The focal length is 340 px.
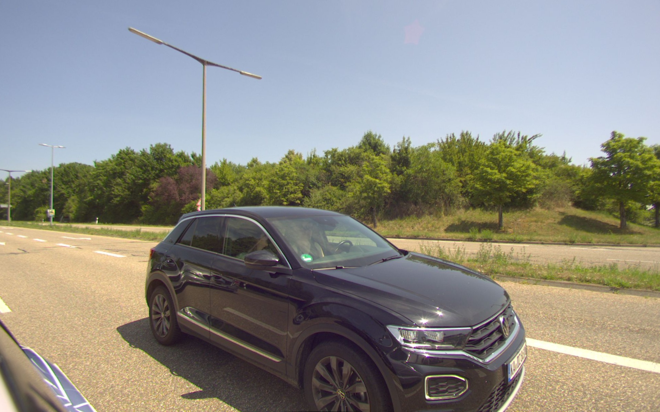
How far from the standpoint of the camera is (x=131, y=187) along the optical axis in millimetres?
58711

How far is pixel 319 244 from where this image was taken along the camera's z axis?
4.15 meters

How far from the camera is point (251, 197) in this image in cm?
3796

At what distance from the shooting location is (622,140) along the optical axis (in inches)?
956

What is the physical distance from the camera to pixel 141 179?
54.5 meters

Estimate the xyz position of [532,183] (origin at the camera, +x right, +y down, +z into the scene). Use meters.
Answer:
(14.23, -1.44, 23.51)

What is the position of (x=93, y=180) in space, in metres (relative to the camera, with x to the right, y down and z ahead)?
(-46.15, -4.75, 68.46)

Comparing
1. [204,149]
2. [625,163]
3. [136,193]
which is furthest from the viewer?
[136,193]

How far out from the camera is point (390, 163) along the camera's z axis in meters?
35.5

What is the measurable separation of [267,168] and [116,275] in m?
36.7

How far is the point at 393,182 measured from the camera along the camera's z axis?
2958 centimetres

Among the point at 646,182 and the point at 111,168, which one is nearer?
the point at 646,182

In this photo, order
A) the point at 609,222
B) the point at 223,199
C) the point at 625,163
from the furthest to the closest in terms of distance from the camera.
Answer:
the point at 223,199
the point at 609,222
the point at 625,163

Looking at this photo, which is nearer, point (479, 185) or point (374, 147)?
point (479, 185)

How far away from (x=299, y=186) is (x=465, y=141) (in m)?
16.6

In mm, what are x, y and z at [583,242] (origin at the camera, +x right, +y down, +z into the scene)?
(12075, 1693, 15992)

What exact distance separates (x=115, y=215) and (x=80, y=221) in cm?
1658

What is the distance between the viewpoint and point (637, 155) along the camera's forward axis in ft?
77.2

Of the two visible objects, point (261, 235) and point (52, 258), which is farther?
point (52, 258)

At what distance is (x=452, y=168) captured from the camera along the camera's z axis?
2798cm

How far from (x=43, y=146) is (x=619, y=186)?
5306 cm

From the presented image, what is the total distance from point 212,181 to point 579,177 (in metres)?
43.2

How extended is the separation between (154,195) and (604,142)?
53.7 meters
